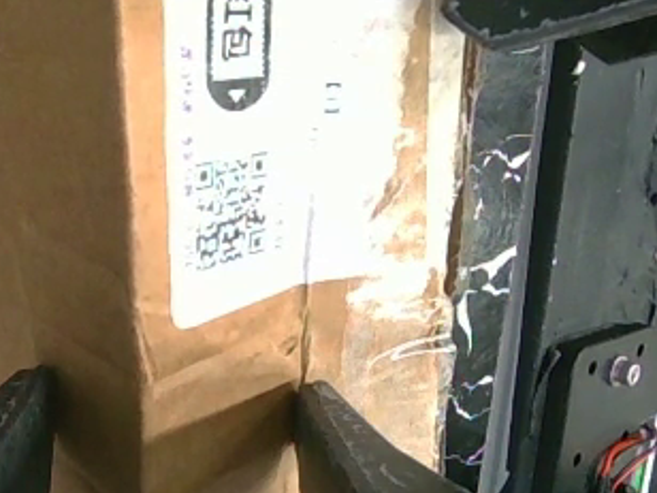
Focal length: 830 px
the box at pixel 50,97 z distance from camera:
113 millimetres
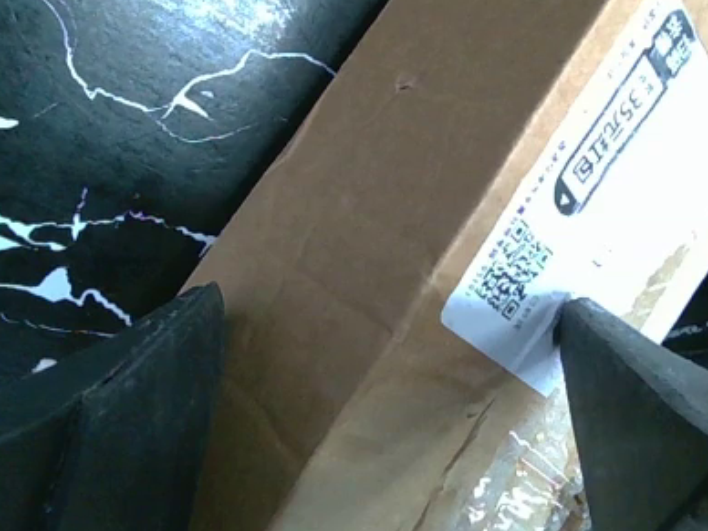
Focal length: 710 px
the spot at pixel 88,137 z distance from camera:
162 millimetres
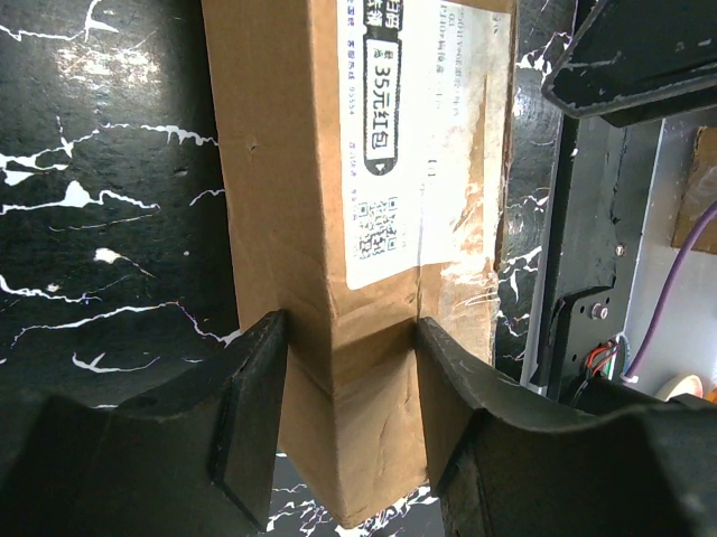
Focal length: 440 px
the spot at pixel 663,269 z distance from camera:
425 millimetres
